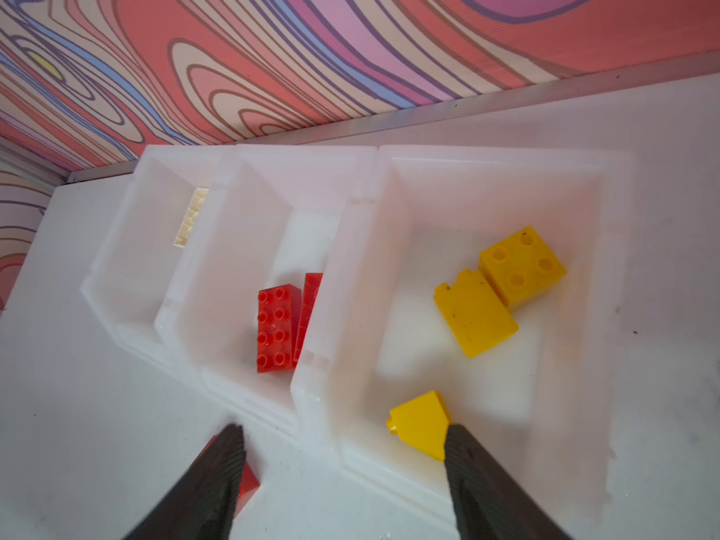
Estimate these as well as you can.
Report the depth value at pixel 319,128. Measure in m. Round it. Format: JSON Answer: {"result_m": 0.35}
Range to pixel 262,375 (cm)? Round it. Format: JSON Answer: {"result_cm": 24}
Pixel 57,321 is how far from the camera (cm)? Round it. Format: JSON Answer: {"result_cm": 39}
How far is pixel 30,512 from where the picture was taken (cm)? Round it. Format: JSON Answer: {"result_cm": 30}
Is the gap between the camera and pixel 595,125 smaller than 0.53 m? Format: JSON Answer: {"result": true}
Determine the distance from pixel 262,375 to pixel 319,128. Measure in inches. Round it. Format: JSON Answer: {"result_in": 10}
